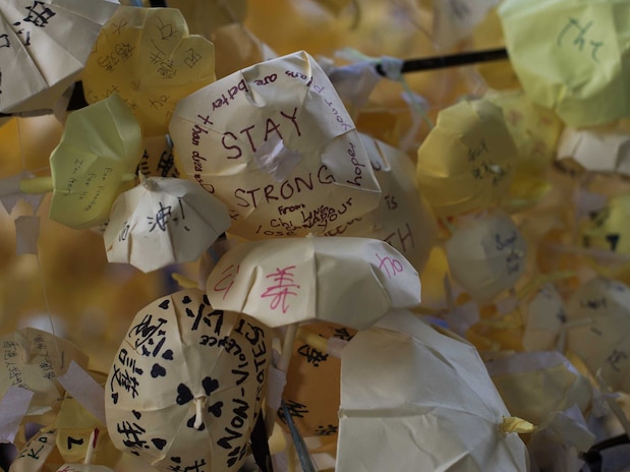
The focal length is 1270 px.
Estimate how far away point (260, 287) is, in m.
0.63
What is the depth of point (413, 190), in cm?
75.9
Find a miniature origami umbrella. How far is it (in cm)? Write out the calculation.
Pixel: (313, 280)
Edges: (206, 282), (417, 280)
Apparent span = √((417 − 206)² + (282 − 280)²) = 211 px
True span ≈ 10.5 cm
Depth = focal length × true span ÷ apparent span = 1270 × 10.5 ÷ 211 = 63.2 cm
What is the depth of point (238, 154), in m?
0.65
